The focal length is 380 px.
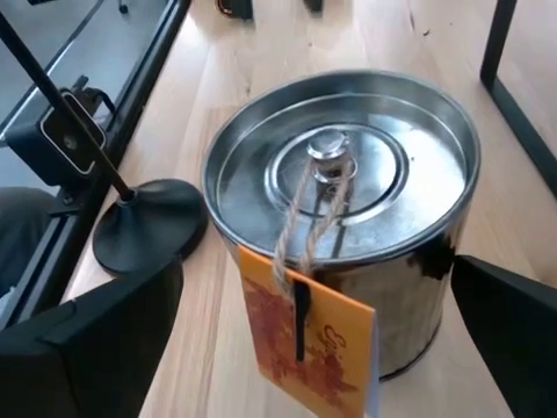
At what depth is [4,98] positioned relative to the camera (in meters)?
2.335

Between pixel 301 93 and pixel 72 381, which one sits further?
pixel 301 93

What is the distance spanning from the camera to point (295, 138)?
4.65 inches

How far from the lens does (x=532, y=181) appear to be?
187 mm

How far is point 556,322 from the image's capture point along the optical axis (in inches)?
2.77

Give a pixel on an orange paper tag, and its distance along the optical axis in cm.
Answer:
(310,341), 8.5 cm

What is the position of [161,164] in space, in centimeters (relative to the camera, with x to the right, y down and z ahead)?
(-8.2, -3.2, 26.8)

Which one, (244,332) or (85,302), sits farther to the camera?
(244,332)

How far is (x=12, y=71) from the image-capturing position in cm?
258.6

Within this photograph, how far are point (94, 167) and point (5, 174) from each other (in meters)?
1.911

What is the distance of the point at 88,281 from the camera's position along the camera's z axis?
21.3 cm

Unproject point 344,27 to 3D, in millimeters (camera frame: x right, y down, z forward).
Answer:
(59, -163, 335)

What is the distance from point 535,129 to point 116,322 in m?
0.231

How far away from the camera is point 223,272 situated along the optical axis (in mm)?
196

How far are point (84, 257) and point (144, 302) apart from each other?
0.168 m

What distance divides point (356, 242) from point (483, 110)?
18.9cm

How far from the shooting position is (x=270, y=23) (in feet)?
1.219
